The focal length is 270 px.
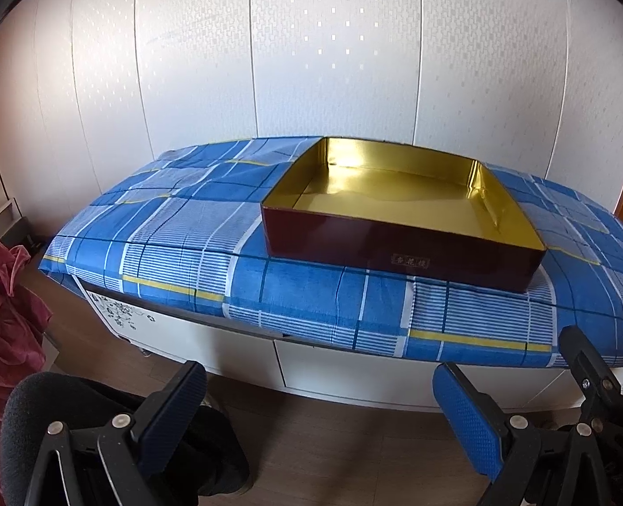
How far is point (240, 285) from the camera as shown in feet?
0.919

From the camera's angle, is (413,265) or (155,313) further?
(155,313)

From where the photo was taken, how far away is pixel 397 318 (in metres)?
0.242

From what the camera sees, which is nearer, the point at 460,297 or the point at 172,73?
the point at 460,297

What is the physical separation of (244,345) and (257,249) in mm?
190

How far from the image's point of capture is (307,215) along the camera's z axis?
0.794 feet

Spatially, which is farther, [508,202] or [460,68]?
[460,68]

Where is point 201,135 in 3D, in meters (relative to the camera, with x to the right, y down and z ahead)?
(-0.335, -0.367, 0.733)

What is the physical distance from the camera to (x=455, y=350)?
0.221 meters

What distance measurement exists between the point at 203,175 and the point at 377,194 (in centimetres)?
33.2

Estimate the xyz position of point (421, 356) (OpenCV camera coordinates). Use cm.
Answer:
(10.5, 9.7, 23.3)

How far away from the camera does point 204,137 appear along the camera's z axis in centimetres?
73.8

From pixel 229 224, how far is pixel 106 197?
1.372 ft

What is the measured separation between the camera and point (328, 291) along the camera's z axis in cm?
26.0

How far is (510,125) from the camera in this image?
50.4cm

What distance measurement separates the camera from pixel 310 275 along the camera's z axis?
26.8 cm

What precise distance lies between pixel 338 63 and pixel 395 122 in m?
0.205

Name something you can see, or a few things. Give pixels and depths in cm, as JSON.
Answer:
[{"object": "shallow dark red box", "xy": [401, 251], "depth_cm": 23.6}, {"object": "low white cabinet", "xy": [233, 354], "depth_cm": 43.6}, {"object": "blue plaid cloth", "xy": [180, 239], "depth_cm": 32.2}]
